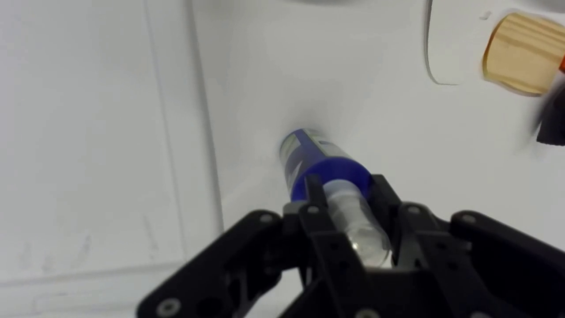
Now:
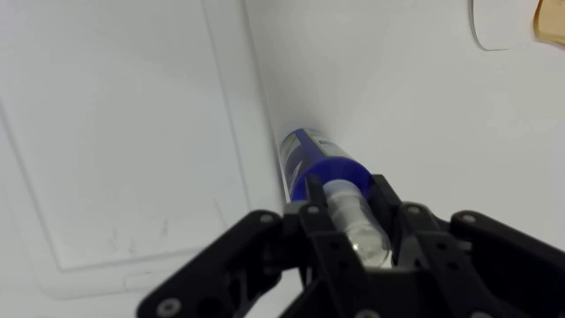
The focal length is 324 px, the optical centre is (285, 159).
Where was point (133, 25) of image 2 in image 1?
[66, 22]
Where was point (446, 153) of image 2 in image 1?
[397, 181]
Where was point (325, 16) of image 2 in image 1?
[285, 35]
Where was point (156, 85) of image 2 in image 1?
[88, 89]
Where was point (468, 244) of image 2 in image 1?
on the gripper
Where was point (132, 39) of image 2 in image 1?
[64, 36]
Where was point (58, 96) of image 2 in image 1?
out of view
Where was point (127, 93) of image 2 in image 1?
[54, 95]
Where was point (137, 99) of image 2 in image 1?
[66, 102]
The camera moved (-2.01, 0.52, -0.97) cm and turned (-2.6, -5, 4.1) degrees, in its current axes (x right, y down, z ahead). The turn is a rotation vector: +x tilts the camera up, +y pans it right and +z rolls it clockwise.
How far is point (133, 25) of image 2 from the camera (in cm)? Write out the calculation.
Same point in image 1: (66, 22)
Lens distortion: small
With the camera's turn undone = (66, 22) rotated by (2.6, 5, -4.1) degrees = (92, 27)
Shift in x = 92 - 133 = -41 px
Pixels from centre = 92 - 285 = -193 px
Depth = (focal length * move right - pixels from centre * move ahead) / shift = (324 * (-2.01) - (-193) * (-0.97)) / (-41) = (-651.24 - 187.21) / (-41) = -838.45 / (-41) = 20.5 cm
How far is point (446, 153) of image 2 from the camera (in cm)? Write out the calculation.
Same point in image 1: (397, 181)
Lens distortion: small
With the camera's turn undone = (397, 181) rotated by (2.6, 5, -4.1) degrees = (430, 157)
Shift in x = 430 - 446 = -16 px
Pixels from centre = 430 - 285 = 145 px
Depth = (focal length * move right - pixels from centre * move ahead) / shift = (324 * (-2.01) - 145 * (-0.97)) / (-16) = (-651.24 - (-140.65)) / (-16) = -510.59 / (-16) = 31.9 cm
